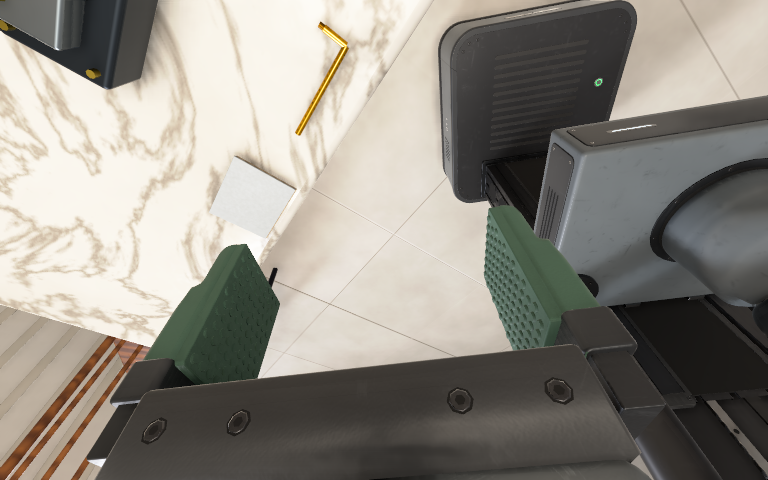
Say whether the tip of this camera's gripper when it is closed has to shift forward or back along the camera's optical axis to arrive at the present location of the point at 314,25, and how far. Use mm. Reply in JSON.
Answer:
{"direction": "forward", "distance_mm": 202}

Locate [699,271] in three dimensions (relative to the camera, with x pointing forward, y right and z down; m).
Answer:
(0.362, 0.372, 0.037)

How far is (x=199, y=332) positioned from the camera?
9.0 centimetres

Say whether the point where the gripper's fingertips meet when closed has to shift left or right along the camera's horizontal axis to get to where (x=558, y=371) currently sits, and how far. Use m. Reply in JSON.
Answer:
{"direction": "right", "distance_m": 0.038}

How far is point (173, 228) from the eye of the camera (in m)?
0.492

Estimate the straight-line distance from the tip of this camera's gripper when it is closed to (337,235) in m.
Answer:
1.325

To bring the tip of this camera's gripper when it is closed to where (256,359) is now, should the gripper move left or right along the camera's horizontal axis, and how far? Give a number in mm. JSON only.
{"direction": "left", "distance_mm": 44}

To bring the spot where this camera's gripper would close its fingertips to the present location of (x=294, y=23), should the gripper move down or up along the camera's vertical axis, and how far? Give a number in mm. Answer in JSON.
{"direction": "up", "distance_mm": 242}

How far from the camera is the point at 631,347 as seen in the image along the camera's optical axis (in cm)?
6.6

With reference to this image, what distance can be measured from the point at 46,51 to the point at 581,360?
47.0cm

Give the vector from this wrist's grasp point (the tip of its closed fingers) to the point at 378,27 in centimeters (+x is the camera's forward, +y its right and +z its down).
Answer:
(20.4, -0.1, -24.1)

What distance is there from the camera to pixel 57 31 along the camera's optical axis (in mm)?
259

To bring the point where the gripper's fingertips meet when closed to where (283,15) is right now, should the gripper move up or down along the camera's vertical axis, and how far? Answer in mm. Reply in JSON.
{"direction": "up", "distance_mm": 247}

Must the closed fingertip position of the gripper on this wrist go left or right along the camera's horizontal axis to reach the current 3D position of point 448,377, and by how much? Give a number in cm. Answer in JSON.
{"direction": "right", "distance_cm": 1.8}

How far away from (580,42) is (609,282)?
0.650m

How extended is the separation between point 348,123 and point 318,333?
1.715m

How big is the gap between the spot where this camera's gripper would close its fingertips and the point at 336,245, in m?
1.364

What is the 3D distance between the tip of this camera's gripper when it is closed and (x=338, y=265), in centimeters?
144.9

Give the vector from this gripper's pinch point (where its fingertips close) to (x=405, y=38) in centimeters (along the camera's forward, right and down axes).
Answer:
(21.5, 2.9, -23.6)

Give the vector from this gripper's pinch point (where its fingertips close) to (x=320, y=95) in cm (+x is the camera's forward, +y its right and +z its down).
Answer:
(23.8, -7.1, -18.3)
